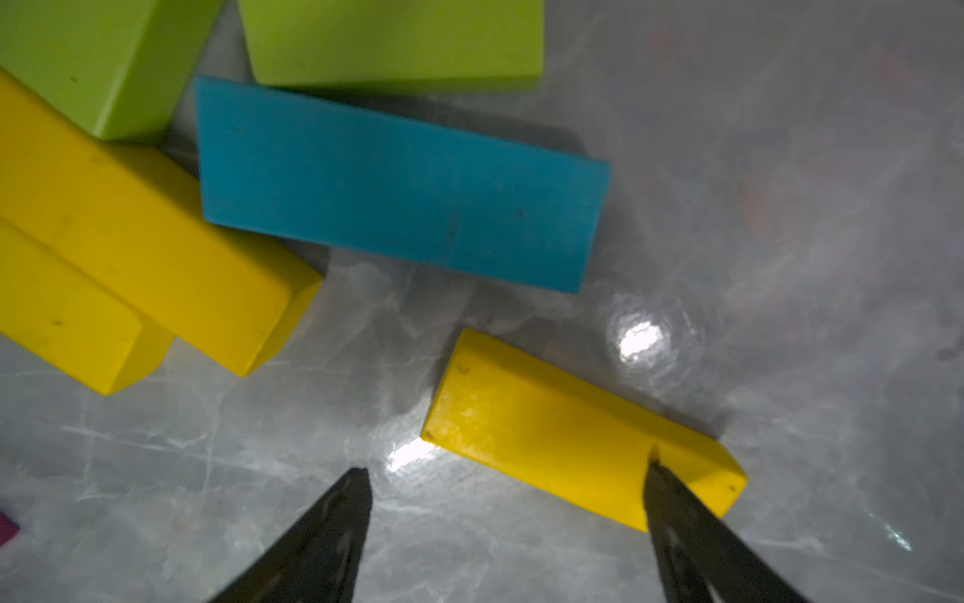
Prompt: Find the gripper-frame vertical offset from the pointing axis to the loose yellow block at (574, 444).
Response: Up by 11 mm.

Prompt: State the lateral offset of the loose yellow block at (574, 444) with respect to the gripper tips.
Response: Right by 22 mm.

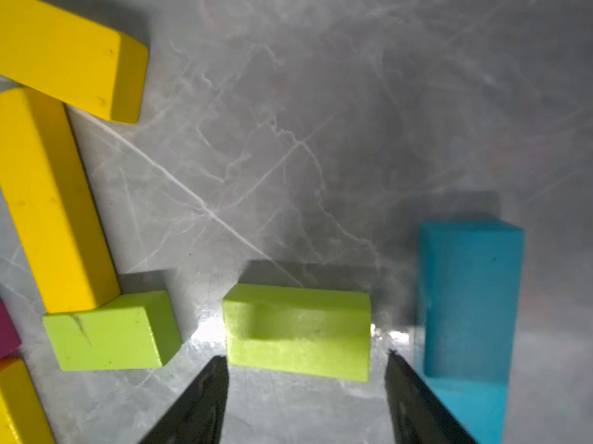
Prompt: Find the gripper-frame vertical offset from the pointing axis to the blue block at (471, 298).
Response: Up by 27 mm.

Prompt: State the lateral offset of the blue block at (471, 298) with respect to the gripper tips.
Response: Right by 60 mm.

